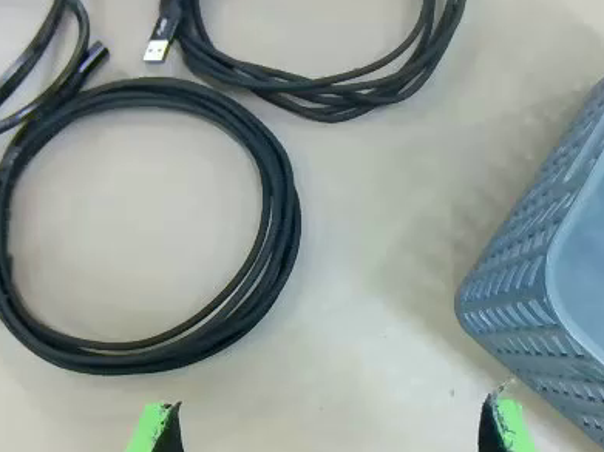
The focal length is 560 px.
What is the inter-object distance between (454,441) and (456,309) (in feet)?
0.237

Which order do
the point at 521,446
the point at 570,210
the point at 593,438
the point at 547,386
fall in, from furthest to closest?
the point at 593,438
the point at 547,386
the point at 570,210
the point at 521,446

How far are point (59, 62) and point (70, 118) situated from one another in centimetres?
4.4

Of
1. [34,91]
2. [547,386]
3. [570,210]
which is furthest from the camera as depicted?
[34,91]

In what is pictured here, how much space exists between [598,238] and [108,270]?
279 mm

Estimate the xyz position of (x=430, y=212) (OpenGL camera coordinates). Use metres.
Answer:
(0.070, 0.008, -0.300)

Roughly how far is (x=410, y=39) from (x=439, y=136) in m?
0.059

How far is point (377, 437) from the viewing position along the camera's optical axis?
274mm

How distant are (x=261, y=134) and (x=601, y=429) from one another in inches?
9.24

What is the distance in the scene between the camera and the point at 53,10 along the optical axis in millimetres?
294

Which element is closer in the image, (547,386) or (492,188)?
(547,386)

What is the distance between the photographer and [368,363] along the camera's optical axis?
28.1 centimetres

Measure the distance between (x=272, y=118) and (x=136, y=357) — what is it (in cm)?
14.6

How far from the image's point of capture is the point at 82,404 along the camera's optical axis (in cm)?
26.7

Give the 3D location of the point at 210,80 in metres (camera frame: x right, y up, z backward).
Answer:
(-0.052, 0.082, -0.307)

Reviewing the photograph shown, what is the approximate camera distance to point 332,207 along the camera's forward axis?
297mm

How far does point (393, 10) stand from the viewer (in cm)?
32.4

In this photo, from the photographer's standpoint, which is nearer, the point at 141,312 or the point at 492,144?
the point at 141,312

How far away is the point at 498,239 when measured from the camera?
27.8 cm

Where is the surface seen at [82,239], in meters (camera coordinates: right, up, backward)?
(-0.117, -0.006, -0.284)

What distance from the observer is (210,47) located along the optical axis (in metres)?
0.302

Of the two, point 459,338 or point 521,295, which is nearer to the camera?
point 521,295

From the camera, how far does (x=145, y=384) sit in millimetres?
272
